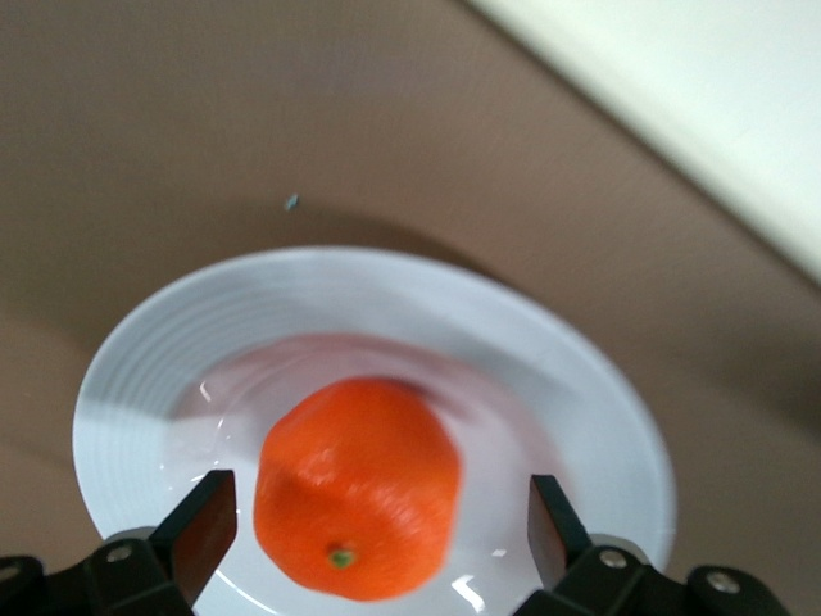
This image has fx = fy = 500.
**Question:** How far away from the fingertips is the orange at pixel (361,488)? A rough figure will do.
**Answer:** I'd put it at 2 centimeters.

